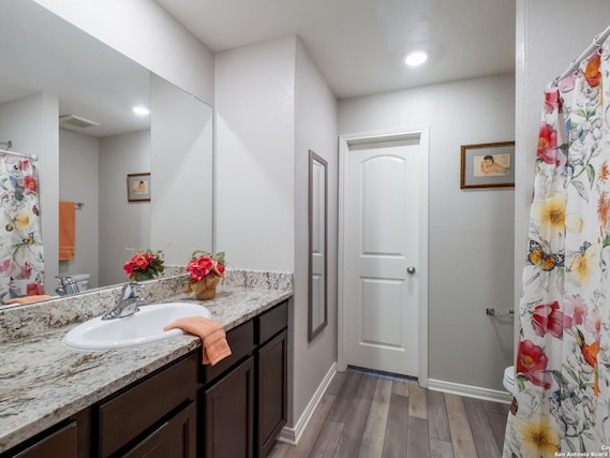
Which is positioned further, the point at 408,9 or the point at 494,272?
the point at 494,272

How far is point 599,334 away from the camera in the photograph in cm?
93

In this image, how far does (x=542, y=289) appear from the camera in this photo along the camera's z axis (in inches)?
48.1

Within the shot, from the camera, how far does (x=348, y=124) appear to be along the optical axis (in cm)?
266

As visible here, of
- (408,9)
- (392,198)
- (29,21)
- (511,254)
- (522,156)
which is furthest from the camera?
(392,198)

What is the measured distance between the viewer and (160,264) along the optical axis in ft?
5.39

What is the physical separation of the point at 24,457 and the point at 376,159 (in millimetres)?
2615

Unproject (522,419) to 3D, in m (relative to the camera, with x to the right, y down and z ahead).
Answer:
(0.91, 0.80, 1.24)

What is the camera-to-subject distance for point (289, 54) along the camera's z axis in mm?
1806

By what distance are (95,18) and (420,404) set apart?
117 inches

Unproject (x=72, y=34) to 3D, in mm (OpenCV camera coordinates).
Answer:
(-970, -808, 1217)

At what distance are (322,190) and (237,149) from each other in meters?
0.71

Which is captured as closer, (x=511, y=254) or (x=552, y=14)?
(x=552, y=14)

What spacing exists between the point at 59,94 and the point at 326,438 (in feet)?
7.39

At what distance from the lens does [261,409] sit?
4.86ft

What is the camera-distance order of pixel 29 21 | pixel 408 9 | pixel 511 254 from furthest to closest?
pixel 511 254 > pixel 408 9 > pixel 29 21

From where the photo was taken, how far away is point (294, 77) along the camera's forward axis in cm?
179

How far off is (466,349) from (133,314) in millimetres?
2328

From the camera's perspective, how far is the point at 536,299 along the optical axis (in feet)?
4.02

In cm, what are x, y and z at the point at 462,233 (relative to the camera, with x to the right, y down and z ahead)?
(123, 3, 231)

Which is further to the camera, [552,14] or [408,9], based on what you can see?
[408,9]

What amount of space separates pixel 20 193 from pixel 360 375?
8.49 feet

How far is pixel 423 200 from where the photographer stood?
2416 millimetres
